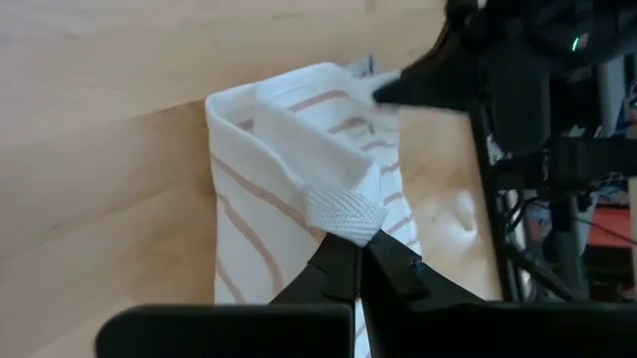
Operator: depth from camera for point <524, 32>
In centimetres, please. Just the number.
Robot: 21.9
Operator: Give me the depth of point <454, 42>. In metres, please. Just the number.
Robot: 0.246
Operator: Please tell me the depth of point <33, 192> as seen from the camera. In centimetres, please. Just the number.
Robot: 15.6
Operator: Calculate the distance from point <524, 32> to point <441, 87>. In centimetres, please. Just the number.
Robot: 6.3
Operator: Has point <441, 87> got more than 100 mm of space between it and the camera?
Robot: yes
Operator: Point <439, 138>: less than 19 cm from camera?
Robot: no
